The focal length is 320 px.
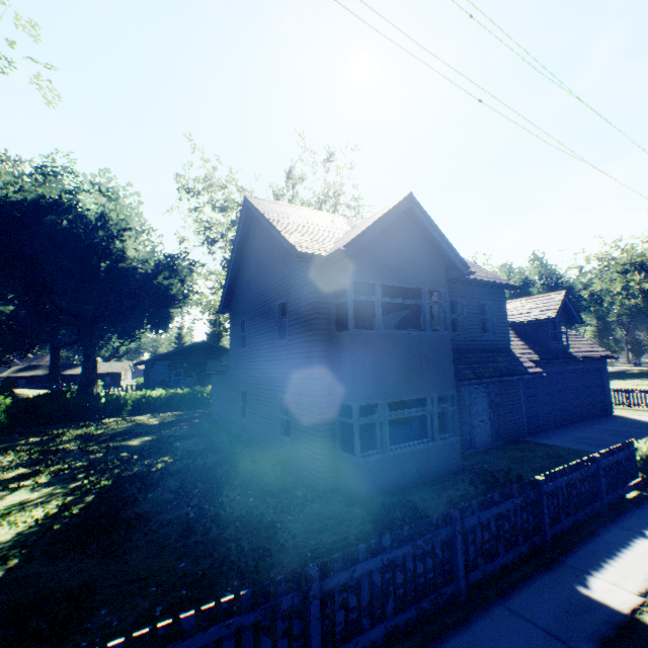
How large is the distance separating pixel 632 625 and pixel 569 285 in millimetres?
82473

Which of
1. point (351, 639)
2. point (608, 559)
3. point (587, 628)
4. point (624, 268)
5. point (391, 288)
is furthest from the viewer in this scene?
point (624, 268)

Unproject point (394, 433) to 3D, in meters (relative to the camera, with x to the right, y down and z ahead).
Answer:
(3.54, 5.52, 16.28)

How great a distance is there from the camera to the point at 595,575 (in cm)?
522

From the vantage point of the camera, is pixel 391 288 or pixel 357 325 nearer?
pixel 357 325

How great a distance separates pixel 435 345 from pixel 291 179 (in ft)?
95.3

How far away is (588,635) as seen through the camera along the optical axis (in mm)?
4117

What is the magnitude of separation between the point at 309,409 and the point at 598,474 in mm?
7309

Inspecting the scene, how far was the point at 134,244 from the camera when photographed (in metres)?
35.3

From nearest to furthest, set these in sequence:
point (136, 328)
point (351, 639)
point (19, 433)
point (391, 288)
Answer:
point (351, 639), point (391, 288), point (19, 433), point (136, 328)

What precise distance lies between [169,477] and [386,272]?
32.7ft

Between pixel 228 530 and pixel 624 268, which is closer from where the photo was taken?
pixel 228 530

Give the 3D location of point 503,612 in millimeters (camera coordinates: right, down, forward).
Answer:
(2522, 4042, 4547)

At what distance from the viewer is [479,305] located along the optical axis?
46.0 feet

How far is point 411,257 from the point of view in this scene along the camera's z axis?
10688 mm

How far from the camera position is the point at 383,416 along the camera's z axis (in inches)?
366

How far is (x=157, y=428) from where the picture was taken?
66.5 feet

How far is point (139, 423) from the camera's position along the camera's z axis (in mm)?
22156

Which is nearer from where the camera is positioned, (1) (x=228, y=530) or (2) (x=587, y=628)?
(2) (x=587, y=628)

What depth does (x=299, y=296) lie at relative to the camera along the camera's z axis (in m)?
10.9

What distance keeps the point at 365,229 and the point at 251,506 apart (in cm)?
804

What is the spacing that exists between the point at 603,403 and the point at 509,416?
31.7 ft

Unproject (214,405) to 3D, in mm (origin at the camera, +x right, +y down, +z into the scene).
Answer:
(-7369, 5468, 21734)
